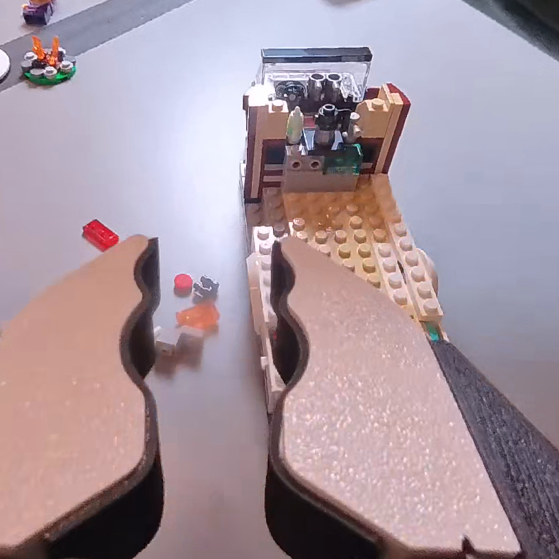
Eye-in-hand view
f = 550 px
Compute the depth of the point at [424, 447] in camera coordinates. 7.8 centimeters
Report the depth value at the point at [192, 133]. 30.2 centimeters
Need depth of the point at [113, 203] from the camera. 25.9 centimeters
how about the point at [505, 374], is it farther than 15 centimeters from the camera Yes
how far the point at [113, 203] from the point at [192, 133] 6.9 centimeters
